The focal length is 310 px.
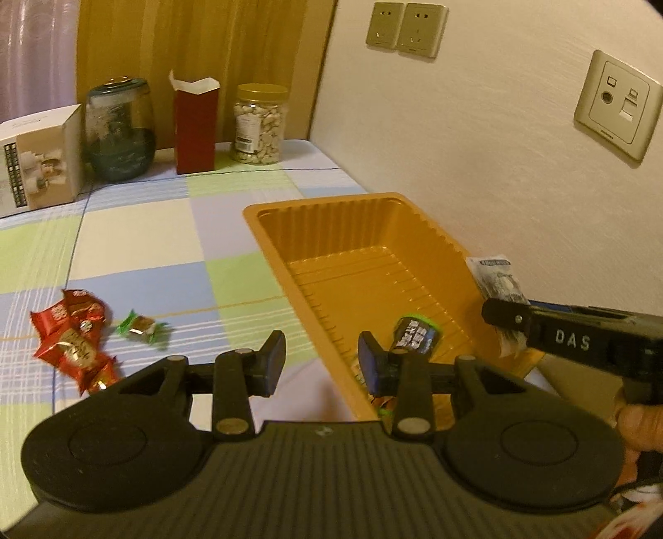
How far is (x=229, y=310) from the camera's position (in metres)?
0.28

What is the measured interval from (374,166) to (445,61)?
0.22 metres

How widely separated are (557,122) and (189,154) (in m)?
0.51

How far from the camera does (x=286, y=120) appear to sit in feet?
2.06

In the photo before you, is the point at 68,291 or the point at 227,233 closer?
the point at 68,291

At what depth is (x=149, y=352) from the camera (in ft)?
0.75

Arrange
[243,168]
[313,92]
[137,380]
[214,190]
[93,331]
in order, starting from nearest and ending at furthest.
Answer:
[137,380] < [93,331] < [214,190] < [243,168] < [313,92]

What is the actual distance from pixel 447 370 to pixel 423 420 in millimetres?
35

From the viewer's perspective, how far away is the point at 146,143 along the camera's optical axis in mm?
418

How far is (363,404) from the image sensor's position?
16.7 cm

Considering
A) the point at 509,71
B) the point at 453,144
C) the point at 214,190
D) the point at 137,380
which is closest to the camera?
the point at 137,380

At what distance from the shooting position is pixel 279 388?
0.23 meters

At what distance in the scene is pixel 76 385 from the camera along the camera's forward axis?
0.599 ft

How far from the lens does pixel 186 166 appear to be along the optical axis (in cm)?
45.9

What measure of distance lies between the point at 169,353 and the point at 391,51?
50.6 cm

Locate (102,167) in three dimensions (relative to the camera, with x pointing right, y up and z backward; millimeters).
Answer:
(-352, 152, -388)

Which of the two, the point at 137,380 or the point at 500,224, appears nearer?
the point at 137,380

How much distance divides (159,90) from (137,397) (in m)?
0.58

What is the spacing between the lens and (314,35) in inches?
20.18

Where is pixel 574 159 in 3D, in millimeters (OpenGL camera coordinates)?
(248, 101, -216)

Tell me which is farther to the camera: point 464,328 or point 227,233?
point 227,233

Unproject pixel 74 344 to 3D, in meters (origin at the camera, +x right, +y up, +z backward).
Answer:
(-0.196, -0.065, -0.181)

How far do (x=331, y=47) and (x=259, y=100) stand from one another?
22.9 cm
